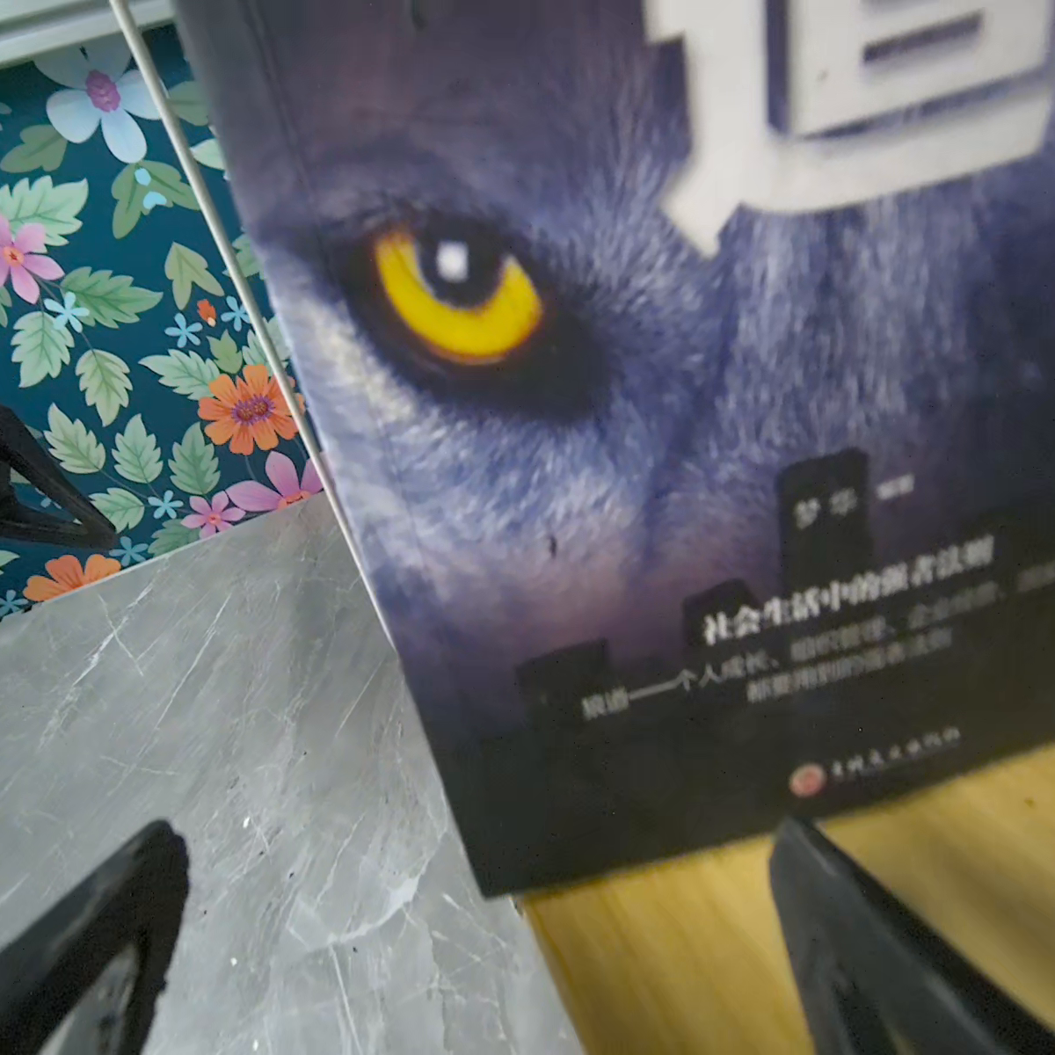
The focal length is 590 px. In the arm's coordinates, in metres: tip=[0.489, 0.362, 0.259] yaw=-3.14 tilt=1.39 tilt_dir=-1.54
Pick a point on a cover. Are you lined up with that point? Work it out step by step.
Cover: pixel (781, 309)
Going straight down, the gripper lands: below the picture
Error right in the picture ≈ 0.051 m
Error up in the picture ≈ 0.031 m
Picture right, in the arm's axes = (cos(yaw), sin(yaw)) = (cos(-3.14), sin(-3.14)) = (-1.000, -0.002)
Picture up, in the arm's axes = (-sin(yaw), cos(yaw)) = (0.002, -1.000)
Move = error right × picture right + error up × picture up = 0.051 × (-1.000, -0.002) + 0.031 × (0.002, -1.000) = (-0.051, -0.031) m
Goal = tip + move = (0.489, 0.362) + (-0.051, -0.031) = (0.438, 0.331) m
Distance to move = √((-0.051)² + (-0.031)²) = 0.060 m
Lined up (within 0.02 m)? 0.060 ≥ 0.02, so no
